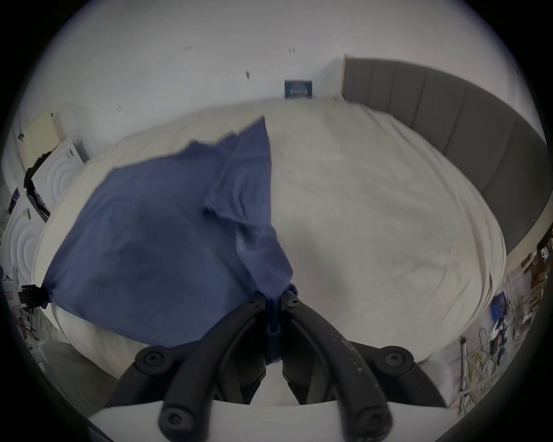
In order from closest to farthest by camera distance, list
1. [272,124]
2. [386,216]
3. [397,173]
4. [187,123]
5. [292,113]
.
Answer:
[386,216], [397,173], [272,124], [292,113], [187,123]

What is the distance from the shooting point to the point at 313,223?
20.6cm

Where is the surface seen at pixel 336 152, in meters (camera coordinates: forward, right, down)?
(0.303, 0.122, -0.143)

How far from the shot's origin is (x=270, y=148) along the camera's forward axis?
1.049ft

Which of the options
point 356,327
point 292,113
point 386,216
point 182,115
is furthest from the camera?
point 182,115

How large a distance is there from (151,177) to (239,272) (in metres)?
0.286

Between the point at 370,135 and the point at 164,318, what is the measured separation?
54.6 cm

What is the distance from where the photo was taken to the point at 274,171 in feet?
0.891

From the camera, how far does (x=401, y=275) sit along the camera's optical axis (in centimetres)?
15.2

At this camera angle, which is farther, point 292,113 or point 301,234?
point 292,113

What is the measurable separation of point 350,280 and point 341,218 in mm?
84

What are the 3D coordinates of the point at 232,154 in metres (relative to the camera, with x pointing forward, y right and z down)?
(0.281, -0.082, -0.124)

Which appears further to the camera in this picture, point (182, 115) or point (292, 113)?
point (182, 115)

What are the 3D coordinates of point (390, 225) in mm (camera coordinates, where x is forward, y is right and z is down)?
(194, 160, 6)

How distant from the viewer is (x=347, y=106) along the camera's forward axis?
1.860ft

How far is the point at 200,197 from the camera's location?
0.753 feet

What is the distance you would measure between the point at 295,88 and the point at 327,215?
101.3 cm

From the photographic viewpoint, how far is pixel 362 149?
0.309 meters

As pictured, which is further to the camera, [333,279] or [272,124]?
[272,124]

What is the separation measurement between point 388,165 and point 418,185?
7.4cm

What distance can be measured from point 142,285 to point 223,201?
15.7cm

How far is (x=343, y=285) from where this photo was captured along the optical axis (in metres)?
0.157

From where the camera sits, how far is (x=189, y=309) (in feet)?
0.454
